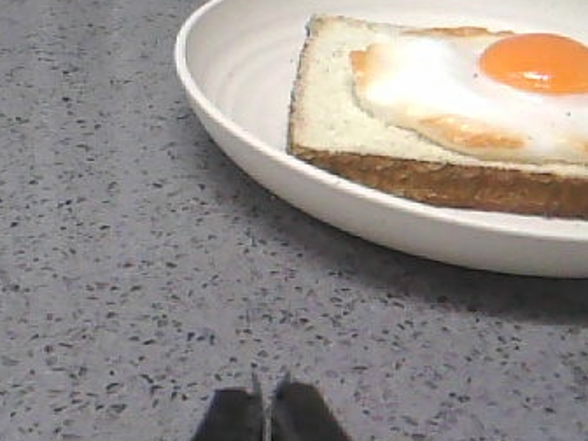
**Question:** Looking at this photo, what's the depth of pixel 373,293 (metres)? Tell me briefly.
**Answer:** Around 0.222 m.

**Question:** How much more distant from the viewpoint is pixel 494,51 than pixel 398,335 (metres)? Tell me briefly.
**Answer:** Roughly 0.082 m farther from the camera.

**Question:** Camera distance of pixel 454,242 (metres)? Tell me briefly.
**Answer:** 0.208 m from the camera.

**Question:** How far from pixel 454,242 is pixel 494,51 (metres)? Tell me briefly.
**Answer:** About 0.106 m, straight-line.

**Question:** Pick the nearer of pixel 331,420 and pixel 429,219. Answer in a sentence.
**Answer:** Pixel 331,420 is closer to the camera.

